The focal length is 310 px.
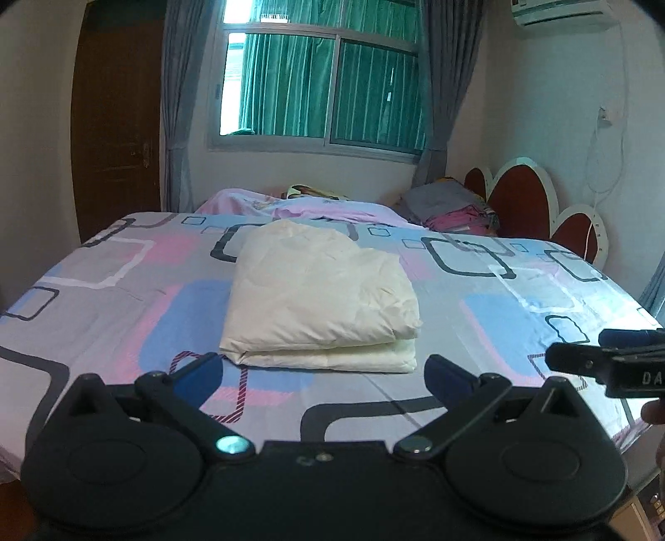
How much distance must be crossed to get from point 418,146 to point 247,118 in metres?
1.35

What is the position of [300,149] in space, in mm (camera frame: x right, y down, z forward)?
(-199, -963, 2113)

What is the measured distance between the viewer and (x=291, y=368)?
0.39m

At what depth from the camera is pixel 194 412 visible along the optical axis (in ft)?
0.24

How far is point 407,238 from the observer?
94.6 centimetres

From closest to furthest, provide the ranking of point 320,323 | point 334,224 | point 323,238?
point 320,323 < point 323,238 < point 334,224

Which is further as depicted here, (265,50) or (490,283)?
(265,50)

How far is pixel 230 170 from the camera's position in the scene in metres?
2.08

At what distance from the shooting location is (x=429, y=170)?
2.24m

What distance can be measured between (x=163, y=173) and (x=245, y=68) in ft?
3.27

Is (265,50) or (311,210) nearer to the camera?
(311,210)

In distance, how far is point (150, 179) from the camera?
1956 millimetres

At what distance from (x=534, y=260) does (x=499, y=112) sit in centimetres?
165.6

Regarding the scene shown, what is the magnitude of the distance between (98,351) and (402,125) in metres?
2.44

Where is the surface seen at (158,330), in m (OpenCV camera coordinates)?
(-0.262, 0.073, 0.431)

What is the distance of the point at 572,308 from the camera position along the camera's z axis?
0.65 m

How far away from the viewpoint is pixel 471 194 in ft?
6.06

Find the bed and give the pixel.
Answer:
(520, 300)
